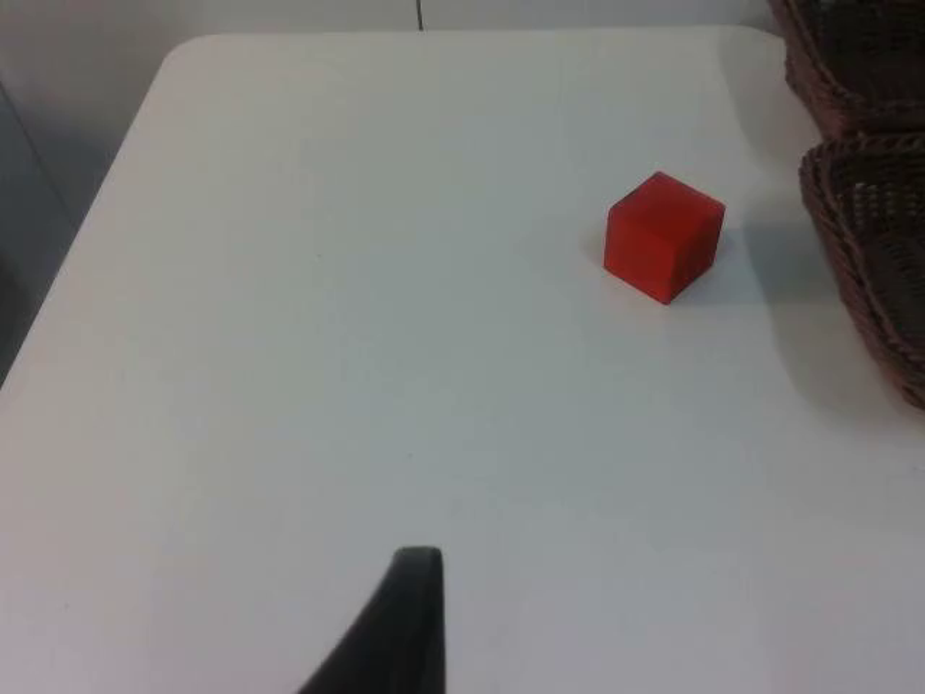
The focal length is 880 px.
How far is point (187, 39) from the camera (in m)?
0.782
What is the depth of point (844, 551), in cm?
43.1
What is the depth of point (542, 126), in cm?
66.5
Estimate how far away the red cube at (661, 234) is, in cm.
51.7
